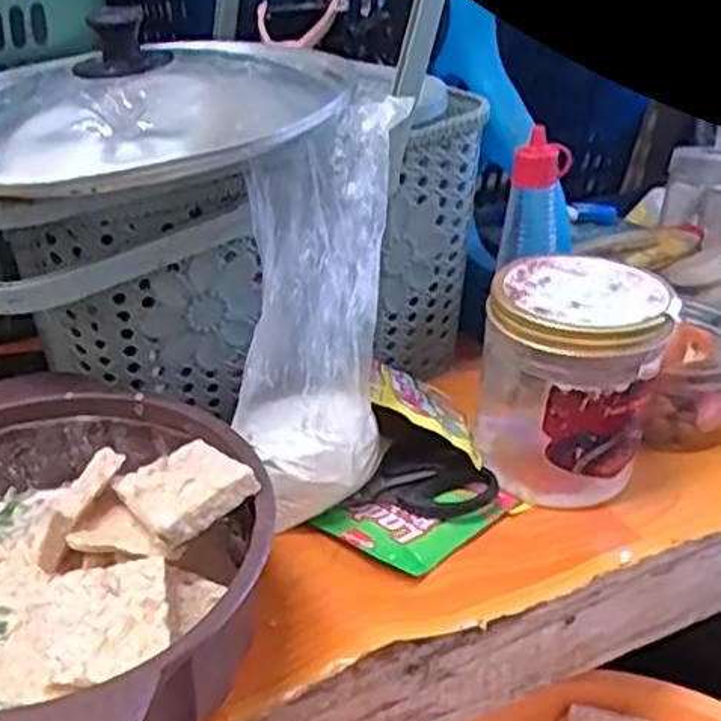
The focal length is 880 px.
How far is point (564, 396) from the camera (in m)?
0.430
